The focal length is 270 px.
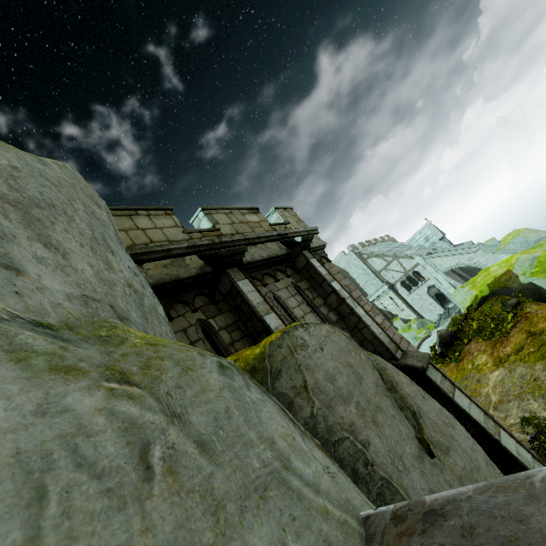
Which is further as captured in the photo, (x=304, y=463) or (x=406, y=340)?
(x=406, y=340)

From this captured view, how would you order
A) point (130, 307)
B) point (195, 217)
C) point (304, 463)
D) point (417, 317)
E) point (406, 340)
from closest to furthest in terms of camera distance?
point (304, 463) < point (130, 307) < point (195, 217) < point (406, 340) < point (417, 317)

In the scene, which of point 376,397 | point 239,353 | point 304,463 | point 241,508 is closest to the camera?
point 241,508

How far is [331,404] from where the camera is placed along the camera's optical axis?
3.13m

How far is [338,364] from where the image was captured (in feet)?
11.9

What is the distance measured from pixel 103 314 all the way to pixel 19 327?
69 cm

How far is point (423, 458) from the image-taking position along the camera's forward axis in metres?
3.28

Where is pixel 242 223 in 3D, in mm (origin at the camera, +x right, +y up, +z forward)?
(-872, 1412, 7859)

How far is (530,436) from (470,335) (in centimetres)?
654

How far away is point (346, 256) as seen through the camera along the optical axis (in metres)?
38.5

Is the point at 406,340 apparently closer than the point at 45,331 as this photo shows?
No

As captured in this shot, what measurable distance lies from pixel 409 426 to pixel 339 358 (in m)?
1.24

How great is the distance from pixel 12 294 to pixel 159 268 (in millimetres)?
3903

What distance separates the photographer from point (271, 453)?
1.38 m

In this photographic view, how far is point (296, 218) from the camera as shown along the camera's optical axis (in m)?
10.2

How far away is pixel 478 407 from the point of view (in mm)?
6551

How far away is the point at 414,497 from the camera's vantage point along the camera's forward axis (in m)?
2.79

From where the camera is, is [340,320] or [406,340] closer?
[340,320]

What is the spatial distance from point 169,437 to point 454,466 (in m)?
3.89

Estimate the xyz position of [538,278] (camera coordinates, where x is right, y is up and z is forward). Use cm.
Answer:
(1246, -26, 1280)

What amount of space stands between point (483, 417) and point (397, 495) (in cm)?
520

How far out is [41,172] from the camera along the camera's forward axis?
267 centimetres

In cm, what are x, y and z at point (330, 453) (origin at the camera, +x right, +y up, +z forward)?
(61, -192, 290)
